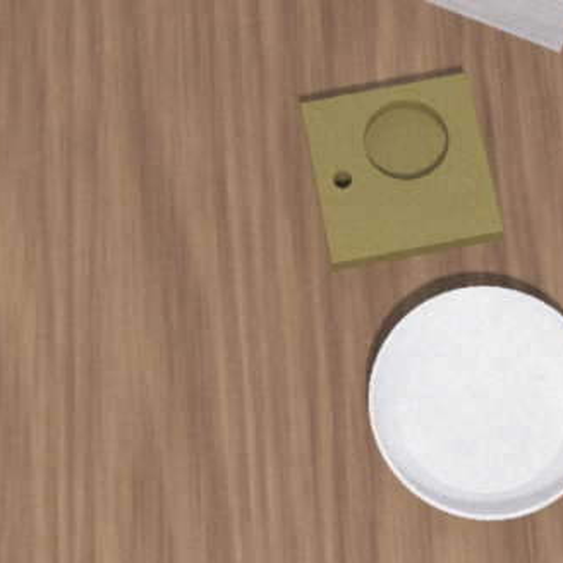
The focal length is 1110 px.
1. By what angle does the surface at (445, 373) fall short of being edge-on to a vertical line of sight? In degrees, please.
90
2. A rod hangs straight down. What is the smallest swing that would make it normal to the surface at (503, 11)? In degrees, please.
90
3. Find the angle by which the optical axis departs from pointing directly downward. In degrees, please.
16
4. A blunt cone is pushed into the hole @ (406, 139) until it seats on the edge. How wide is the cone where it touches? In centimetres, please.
3
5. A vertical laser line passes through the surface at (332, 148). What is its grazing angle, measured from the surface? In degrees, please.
90
